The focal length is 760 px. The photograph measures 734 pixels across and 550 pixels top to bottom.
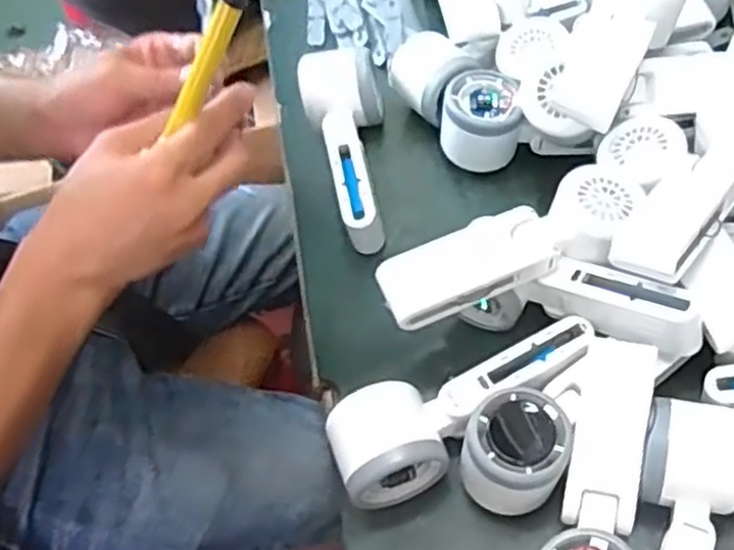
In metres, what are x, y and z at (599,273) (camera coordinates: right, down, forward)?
(0.140, -0.001, 0.438)

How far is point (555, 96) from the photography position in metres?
0.494

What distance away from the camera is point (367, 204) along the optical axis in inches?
21.10

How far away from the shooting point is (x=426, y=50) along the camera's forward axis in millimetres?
588

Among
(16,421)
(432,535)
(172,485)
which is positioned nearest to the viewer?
(432,535)

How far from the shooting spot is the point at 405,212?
0.573m

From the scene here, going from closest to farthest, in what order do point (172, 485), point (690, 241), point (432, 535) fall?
point (690, 241)
point (432, 535)
point (172, 485)

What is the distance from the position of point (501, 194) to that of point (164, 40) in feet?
0.852

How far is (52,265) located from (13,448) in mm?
122

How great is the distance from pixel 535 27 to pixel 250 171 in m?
0.445

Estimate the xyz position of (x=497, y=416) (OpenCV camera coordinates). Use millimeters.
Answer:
(73, 78, 408)

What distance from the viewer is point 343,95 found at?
23.23 inches

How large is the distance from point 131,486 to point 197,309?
8.56 inches

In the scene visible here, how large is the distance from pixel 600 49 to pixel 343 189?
0.200m

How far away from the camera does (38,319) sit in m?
0.494

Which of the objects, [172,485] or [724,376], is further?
[172,485]

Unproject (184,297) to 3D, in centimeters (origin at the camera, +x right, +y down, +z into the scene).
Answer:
(-18.1, 2.4, 83.3)

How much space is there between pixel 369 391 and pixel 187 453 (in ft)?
0.952

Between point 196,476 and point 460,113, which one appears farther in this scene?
point 196,476

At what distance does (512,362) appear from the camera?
0.442 metres

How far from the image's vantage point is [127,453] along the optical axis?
2.241ft

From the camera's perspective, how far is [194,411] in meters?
0.714

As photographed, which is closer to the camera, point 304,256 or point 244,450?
point 304,256
